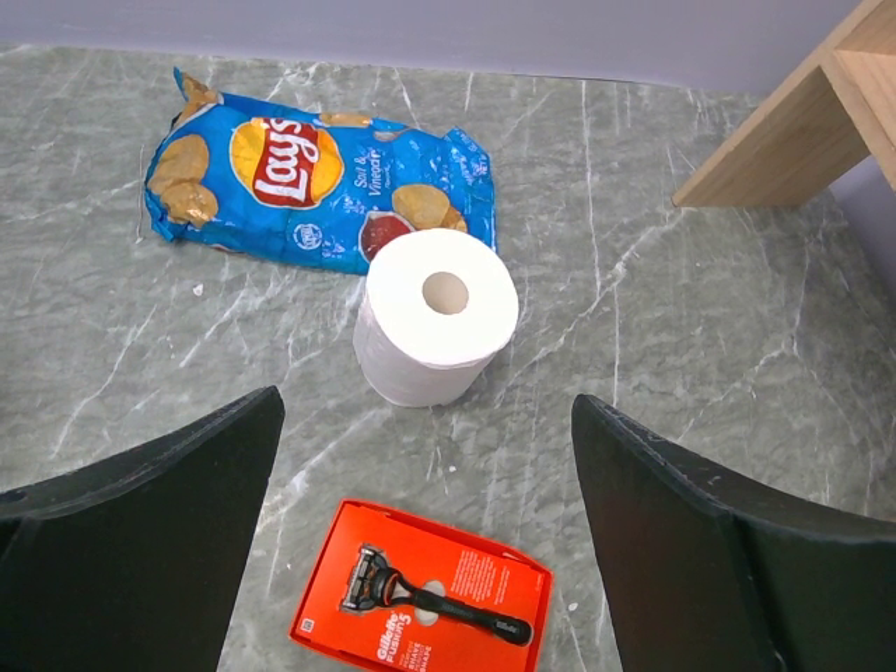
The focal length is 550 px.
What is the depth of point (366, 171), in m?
0.502
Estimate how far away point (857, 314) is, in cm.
64.0
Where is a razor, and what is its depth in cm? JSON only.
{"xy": [378, 587], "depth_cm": 38.6}
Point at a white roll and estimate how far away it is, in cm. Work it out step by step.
Pixel: (440, 308)
Edge pixels: (369, 383), (485, 247)
Size in the image = √((485 − 369)² + (383 − 247)²) = 179 px
Actual size ≈ 14.4 cm
Distance = focal length × actual size ÷ size in the image = 550 × 14.4 ÷ 179 = 44.2 cm
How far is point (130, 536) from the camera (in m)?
0.079
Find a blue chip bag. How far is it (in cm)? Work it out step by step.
Pixel: (277, 182)
Edge pixels: (155, 151), (495, 223)
Size in the image = √((495 − 155)² + (223 − 151)²) = 348 px
Actual size ≈ 30.4 cm
Distance = focal length × actual size ÷ size in the image = 550 × 30.4 ÷ 348 = 48.0 cm
